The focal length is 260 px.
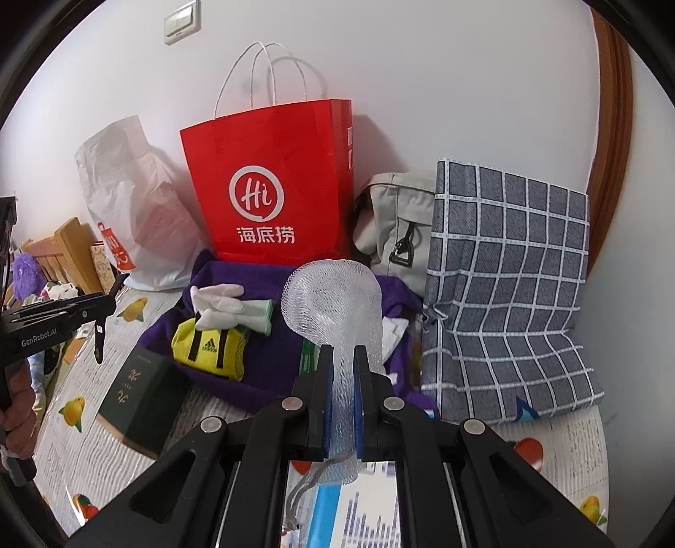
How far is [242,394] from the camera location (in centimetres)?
24.2

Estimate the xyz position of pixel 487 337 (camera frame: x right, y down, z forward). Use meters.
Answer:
(0.195, 0.068, 0.308)

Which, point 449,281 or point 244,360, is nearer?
point 449,281

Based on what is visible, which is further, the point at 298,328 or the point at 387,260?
the point at 387,260

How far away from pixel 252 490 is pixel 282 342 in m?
0.298

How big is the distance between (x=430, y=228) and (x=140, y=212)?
1.406ft

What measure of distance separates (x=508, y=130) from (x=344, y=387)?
0.456 metres

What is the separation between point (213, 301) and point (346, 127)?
0.288 metres

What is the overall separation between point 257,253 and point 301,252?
76 millimetres

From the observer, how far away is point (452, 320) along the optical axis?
31.1cm

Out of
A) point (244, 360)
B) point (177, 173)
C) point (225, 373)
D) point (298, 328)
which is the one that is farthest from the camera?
point (177, 173)

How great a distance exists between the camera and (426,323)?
310mm

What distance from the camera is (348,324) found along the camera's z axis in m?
0.124

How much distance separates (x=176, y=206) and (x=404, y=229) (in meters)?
0.388

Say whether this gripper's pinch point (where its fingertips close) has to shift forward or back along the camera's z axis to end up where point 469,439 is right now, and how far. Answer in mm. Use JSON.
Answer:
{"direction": "back", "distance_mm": 75}

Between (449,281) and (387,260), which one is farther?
(387,260)

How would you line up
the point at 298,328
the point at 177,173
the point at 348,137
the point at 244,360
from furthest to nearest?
the point at 177,173 > the point at 348,137 > the point at 244,360 > the point at 298,328

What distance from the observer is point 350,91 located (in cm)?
32.1

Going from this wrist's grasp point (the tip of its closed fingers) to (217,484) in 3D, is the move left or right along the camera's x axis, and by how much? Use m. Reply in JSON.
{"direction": "left", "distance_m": 0.033}

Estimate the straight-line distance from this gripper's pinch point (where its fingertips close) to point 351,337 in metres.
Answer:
0.015

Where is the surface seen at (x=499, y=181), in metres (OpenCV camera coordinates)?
(0.183, -0.124, 0.246)

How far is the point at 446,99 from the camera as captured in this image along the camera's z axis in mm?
304

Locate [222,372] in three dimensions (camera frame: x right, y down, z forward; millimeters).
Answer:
(-146, 104, 278)

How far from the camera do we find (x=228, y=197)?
0.336m

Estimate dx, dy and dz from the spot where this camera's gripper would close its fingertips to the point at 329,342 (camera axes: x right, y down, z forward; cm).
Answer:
(-0.8, -1.0, -0.8)

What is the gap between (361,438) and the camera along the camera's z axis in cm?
6.5

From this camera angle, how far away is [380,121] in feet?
1.141
